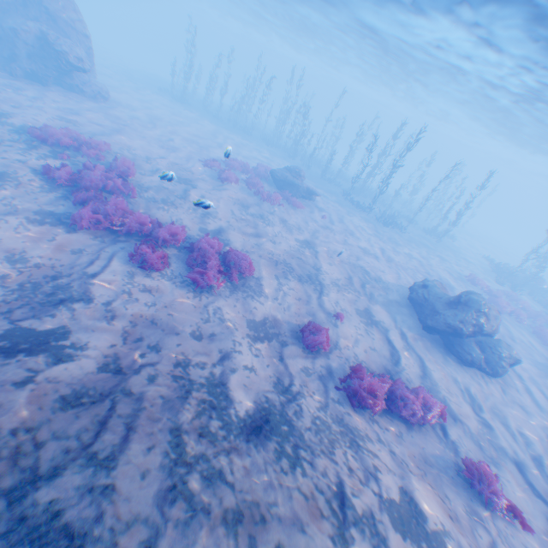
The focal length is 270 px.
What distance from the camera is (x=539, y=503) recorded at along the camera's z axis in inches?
277

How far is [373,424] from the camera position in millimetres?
7117

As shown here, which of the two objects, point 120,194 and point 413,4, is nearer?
point 120,194

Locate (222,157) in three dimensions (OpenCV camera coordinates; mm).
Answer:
(-4159, -9384, 22000)

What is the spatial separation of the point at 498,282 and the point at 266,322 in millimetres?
26147

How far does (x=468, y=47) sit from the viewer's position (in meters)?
17.9

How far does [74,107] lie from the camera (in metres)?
17.6

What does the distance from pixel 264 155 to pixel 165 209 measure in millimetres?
19628

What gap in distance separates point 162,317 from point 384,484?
20.0ft

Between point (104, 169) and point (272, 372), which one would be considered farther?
point (104, 169)

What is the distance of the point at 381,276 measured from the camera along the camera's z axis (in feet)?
51.4

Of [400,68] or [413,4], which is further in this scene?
[400,68]

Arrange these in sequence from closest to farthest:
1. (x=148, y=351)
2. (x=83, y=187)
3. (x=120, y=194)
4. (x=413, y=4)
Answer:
(x=148, y=351) < (x=83, y=187) < (x=120, y=194) < (x=413, y=4)

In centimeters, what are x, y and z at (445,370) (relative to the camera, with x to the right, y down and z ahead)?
(666, 374, 1063)

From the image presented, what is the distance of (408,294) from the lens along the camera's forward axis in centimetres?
1433

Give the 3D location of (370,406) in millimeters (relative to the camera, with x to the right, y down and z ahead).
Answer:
(2509, 3446, 7137)

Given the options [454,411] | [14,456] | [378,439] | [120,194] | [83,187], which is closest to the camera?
[14,456]

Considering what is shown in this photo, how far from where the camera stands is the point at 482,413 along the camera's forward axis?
30.6 feet

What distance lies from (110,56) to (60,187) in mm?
46067

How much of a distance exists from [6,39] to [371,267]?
27.0 m

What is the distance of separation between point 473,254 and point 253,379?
3394cm

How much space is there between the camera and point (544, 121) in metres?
24.3

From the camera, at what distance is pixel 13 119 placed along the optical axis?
13.0m
